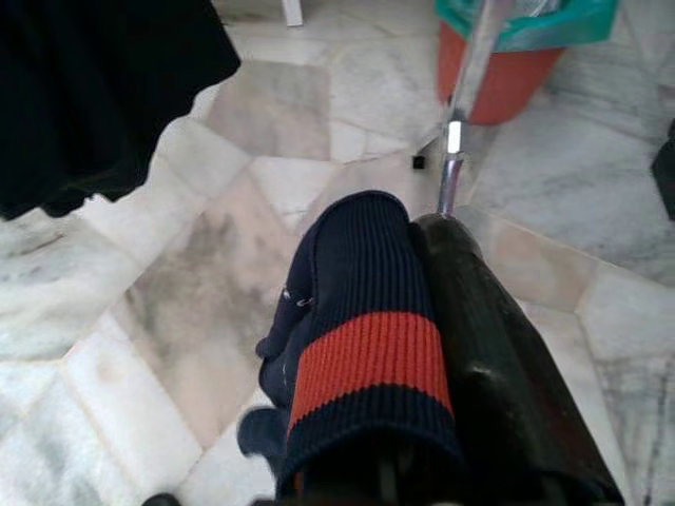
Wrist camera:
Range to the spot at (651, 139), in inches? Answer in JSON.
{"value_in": 34.0}

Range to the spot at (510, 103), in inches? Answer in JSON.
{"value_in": 33.0}

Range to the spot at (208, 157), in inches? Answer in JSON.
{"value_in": 35.3}

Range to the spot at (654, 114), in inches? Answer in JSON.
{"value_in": 34.6}

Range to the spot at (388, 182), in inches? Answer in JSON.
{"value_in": 33.4}

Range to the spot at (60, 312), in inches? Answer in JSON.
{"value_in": 31.2}

